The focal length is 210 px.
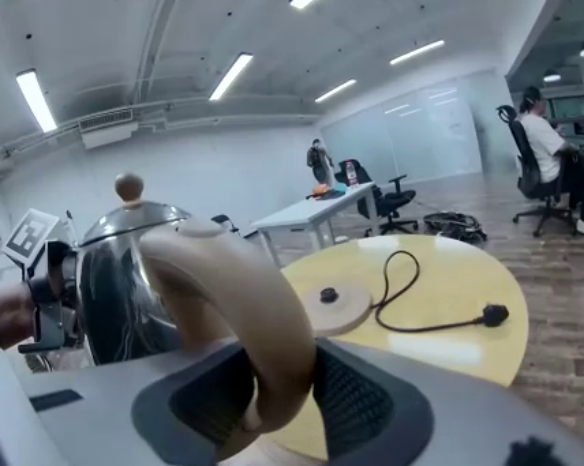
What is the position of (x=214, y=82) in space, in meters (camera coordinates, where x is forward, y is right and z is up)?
(3.556, -1.577, 3.136)

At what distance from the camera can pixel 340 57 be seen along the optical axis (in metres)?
4.060

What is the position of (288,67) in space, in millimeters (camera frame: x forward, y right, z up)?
(3994, -60, 3817)

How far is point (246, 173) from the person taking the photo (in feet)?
14.964

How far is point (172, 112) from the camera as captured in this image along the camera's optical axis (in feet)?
10.703

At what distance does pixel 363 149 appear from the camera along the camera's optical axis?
5.510m

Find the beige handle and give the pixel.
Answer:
(257, 308)

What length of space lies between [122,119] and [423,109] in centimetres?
625.0

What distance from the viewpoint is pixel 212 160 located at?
407.9 cm

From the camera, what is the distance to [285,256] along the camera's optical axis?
2.852 metres

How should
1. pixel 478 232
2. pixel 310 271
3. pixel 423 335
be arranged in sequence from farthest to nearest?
pixel 478 232 > pixel 310 271 > pixel 423 335

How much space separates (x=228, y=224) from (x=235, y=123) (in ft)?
7.790

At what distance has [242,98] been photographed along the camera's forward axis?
3.912 m

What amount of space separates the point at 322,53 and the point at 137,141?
170.52 inches

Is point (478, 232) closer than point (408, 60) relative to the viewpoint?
Yes

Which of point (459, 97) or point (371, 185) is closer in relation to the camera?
point (371, 185)

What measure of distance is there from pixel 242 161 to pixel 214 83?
5.889 feet

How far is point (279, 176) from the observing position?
200.99 inches
